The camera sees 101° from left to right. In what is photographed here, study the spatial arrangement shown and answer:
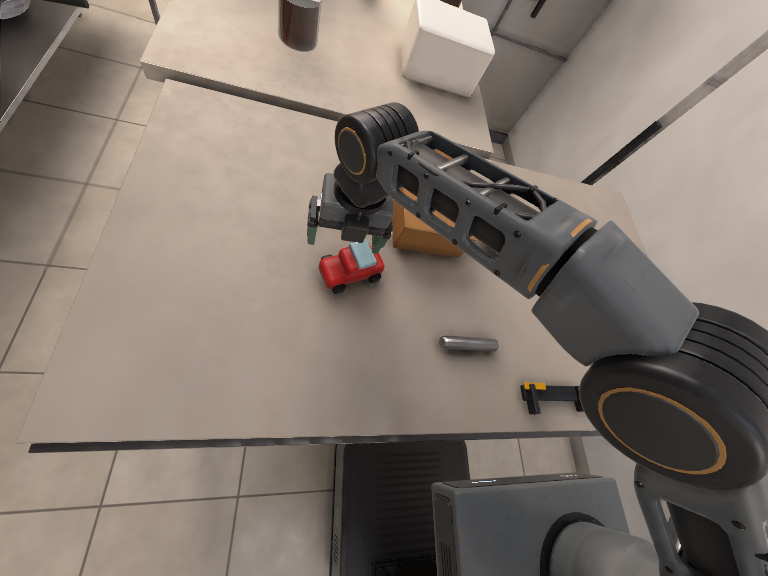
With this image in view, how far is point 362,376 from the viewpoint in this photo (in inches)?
21.51

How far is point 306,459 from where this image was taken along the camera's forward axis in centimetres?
120.8

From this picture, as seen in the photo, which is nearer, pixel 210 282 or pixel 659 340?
pixel 659 340

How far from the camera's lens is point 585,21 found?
5.535 feet

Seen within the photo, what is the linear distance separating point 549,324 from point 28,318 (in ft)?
5.428

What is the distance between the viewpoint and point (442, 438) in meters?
0.575

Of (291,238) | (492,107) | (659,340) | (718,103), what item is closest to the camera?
(659,340)

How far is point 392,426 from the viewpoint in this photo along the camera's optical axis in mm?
528

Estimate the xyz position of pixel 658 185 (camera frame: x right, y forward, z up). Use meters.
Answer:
(1.130, 1.300, 0.422)

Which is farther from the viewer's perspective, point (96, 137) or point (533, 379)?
point (96, 137)

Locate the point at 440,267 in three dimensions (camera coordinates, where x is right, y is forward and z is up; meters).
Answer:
(0.123, 0.690, 0.045)

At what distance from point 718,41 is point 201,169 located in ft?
5.905

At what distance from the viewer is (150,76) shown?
0.689 meters

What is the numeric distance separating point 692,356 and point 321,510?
1307 millimetres

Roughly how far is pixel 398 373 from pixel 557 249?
1.330ft

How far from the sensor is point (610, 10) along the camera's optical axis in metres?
1.606

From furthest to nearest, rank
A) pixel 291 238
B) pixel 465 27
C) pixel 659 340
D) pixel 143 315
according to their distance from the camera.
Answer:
pixel 465 27 → pixel 291 238 → pixel 143 315 → pixel 659 340

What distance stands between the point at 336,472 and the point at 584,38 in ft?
8.144

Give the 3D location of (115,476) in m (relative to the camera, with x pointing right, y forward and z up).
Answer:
(-0.876, 1.031, -0.615)

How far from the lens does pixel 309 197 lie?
0.661 meters

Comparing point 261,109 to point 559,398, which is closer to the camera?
point 559,398

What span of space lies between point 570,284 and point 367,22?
3.669ft

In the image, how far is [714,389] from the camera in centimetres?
17.4
